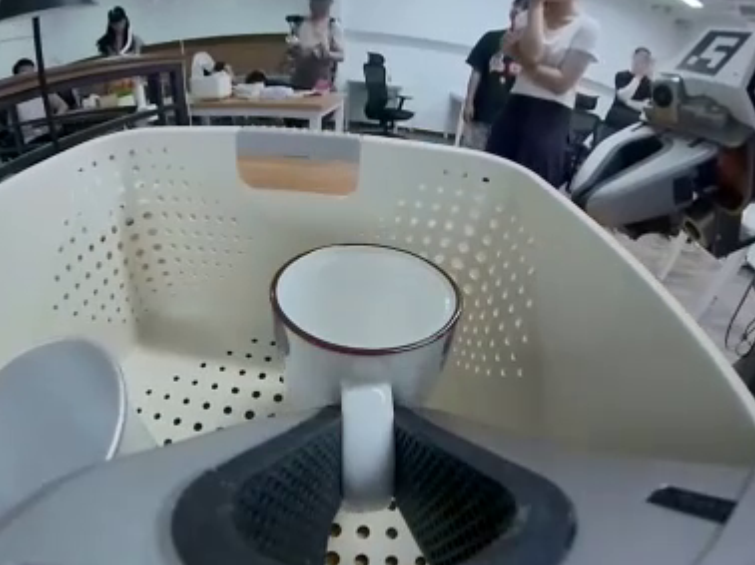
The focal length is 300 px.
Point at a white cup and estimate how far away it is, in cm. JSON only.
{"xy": [366, 310], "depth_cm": 11.0}
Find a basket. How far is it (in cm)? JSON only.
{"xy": [634, 330], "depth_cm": 6.9}
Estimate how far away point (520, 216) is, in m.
0.145
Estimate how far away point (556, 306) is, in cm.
11.1
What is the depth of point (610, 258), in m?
0.084
